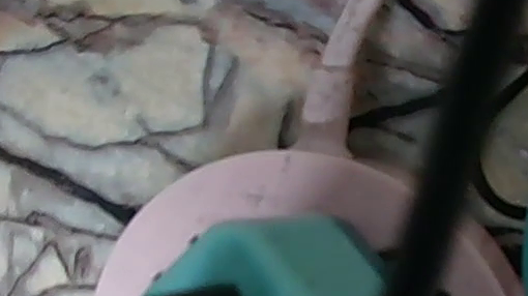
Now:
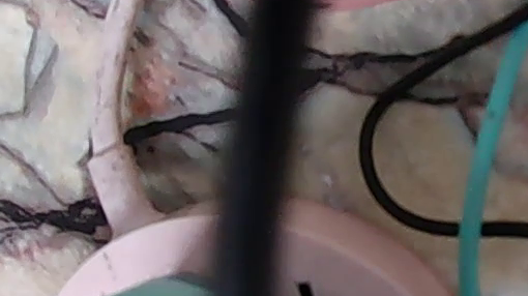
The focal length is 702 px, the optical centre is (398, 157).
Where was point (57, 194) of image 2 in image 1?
hidden
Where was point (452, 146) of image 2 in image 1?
out of view
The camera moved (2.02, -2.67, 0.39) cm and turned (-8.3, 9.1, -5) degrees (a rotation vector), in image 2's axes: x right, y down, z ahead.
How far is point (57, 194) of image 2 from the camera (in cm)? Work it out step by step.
Same point in image 1: hidden, so can't triangulate
Depth ≈ 15.8 cm
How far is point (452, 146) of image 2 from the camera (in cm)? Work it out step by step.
Same point in image 1: out of view, so can't triangulate
Depth ≈ 14.9 cm
